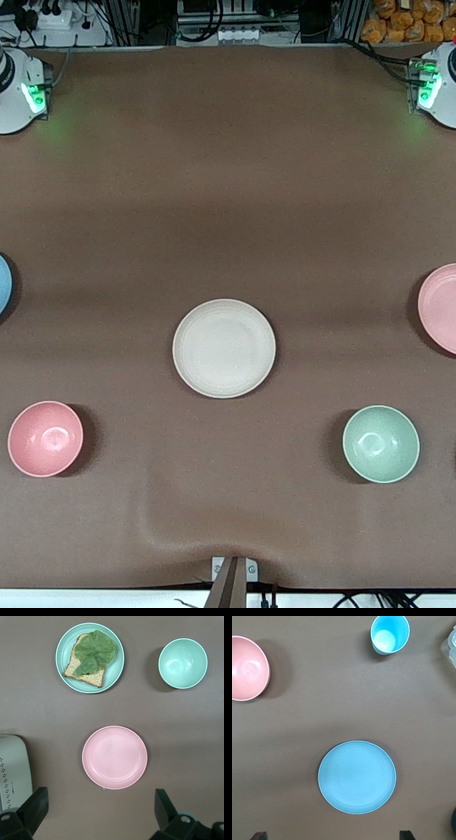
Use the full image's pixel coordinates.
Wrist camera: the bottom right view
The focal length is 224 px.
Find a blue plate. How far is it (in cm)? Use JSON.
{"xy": [357, 777], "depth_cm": 59.5}
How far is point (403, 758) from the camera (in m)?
0.581
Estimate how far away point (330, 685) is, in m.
0.544
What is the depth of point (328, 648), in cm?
52.4
